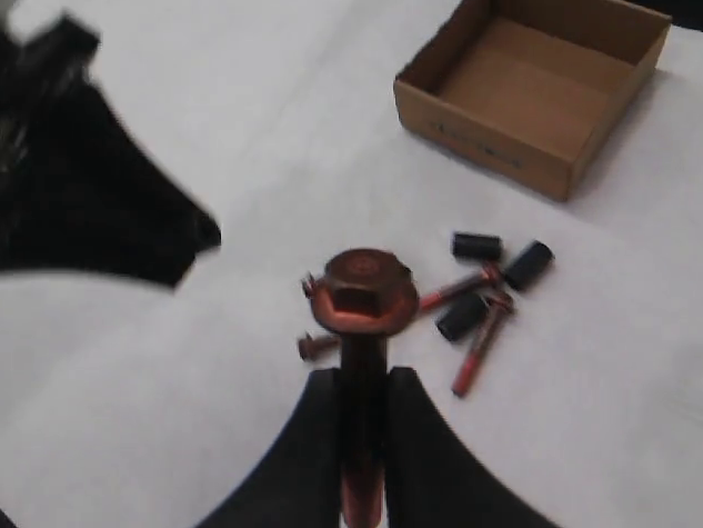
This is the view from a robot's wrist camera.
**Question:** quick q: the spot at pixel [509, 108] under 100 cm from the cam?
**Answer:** yes

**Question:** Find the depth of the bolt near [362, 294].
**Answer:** approx. 8.9 cm

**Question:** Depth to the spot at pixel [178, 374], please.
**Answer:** approx. 42.2 cm

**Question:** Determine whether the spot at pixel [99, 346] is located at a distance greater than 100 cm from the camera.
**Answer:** no

